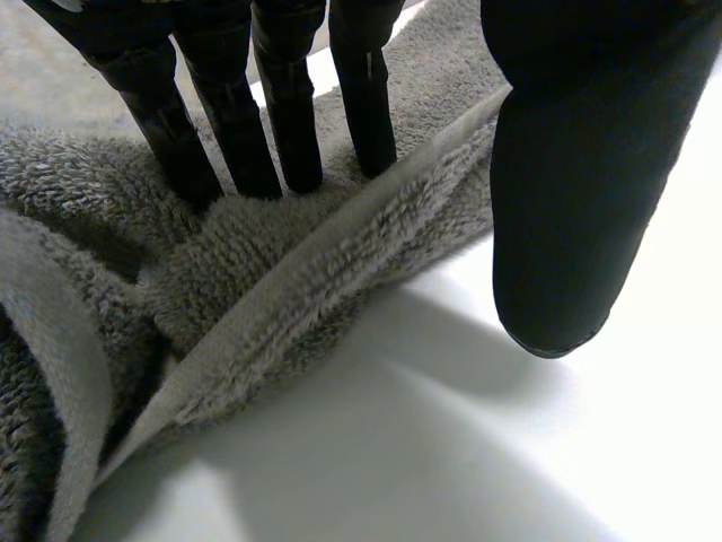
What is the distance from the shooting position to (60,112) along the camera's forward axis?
1.763ft

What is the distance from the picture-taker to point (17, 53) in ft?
1.64

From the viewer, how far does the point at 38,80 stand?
0.52 m

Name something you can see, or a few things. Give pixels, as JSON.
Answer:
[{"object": "turned-up hem", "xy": [340, 242]}]

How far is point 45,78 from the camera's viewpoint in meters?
0.52

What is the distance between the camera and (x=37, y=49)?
0.51 metres
